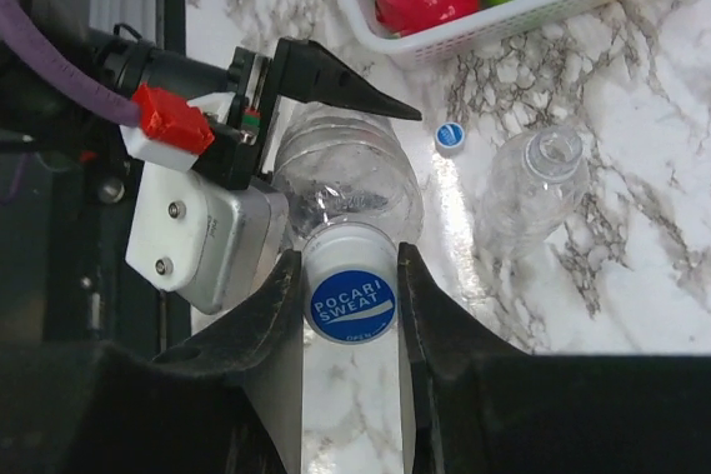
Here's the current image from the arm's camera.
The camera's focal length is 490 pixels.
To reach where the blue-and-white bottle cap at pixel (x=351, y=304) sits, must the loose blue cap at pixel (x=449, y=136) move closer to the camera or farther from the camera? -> Closer
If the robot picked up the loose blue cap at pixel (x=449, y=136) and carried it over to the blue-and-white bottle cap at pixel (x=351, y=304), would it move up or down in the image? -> Down
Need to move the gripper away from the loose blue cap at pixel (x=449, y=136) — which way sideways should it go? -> Left
